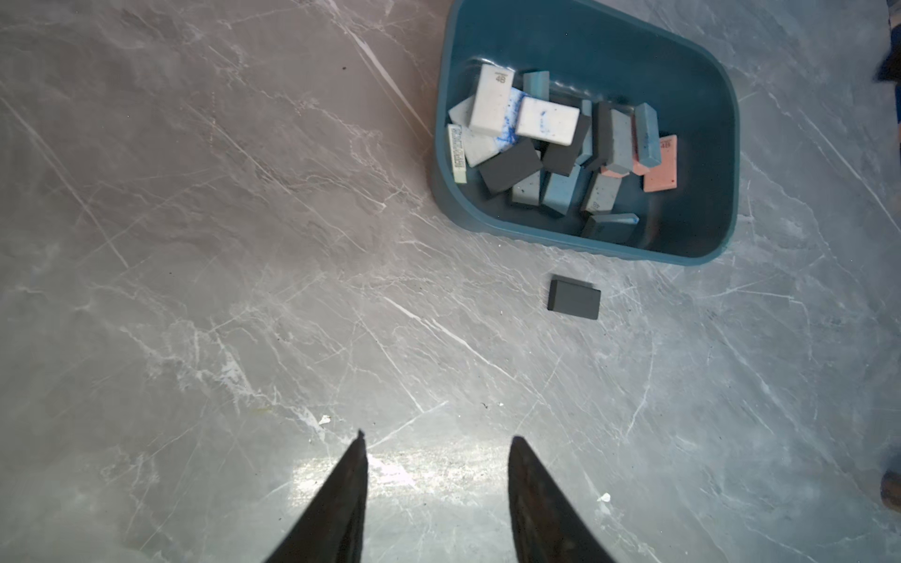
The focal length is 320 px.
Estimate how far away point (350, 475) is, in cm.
7.7
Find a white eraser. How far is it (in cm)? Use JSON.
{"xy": [492, 100], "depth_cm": 23.3}
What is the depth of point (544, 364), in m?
0.268
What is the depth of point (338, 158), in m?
0.237
